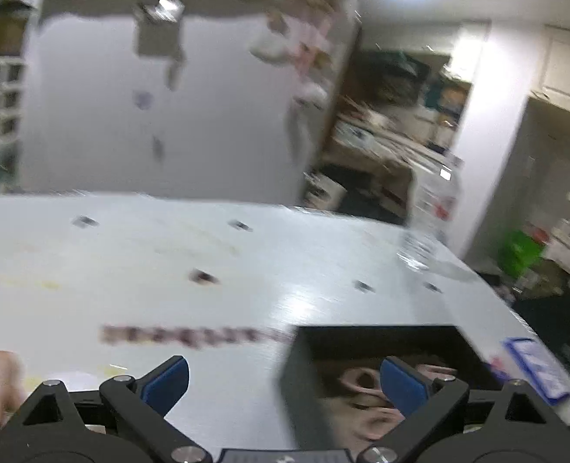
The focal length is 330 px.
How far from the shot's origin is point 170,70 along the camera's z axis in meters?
0.939

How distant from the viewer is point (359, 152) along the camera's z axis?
1190 mm

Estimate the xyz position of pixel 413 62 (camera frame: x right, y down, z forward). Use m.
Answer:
(1.128, -1.558, 2.476)

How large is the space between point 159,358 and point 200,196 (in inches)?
38.08

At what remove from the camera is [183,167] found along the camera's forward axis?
1108mm

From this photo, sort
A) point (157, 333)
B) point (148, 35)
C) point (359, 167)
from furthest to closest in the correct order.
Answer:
point (359, 167)
point (148, 35)
point (157, 333)

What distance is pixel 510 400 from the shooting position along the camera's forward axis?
0.218 feet

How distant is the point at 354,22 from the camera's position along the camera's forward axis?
1028mm

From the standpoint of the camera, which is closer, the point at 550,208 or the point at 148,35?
the point at 148,35

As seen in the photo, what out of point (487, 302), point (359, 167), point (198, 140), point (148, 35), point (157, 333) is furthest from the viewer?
point (359, 167)

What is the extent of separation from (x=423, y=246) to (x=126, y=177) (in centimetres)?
97.2

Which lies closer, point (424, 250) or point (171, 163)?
point (424, 250)

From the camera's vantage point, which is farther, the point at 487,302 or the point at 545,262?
the point at 545,262

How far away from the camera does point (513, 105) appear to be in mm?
1362

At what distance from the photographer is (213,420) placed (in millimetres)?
214

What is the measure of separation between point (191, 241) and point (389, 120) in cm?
266.2

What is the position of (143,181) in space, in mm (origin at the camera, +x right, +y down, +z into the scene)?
(-500, -192, 1074)

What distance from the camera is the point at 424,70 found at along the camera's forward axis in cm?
253.4

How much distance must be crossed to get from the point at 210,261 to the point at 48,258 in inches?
8.61

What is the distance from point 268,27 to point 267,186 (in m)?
0.604

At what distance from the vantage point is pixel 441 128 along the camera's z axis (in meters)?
2.338

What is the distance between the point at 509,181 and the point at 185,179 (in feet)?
5.387

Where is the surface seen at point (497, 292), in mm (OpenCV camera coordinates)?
(1243, 306, 1581)
